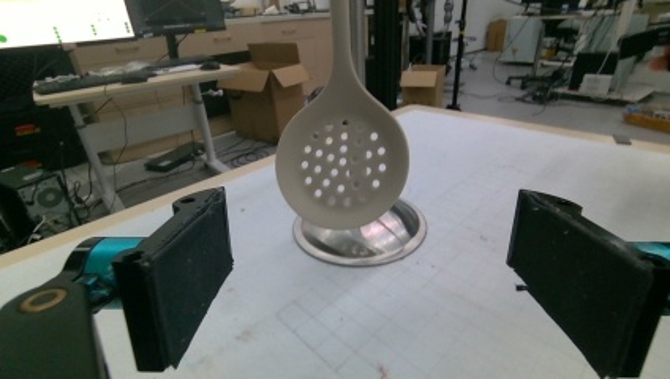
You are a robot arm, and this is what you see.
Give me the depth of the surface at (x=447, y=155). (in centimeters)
55.4
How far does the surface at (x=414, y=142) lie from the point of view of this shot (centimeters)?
61.0
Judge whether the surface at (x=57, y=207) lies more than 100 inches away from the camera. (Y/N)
N.
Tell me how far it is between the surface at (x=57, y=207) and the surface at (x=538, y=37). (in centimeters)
441.6
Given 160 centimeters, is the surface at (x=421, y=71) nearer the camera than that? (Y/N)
N.
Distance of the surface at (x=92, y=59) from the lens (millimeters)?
2024
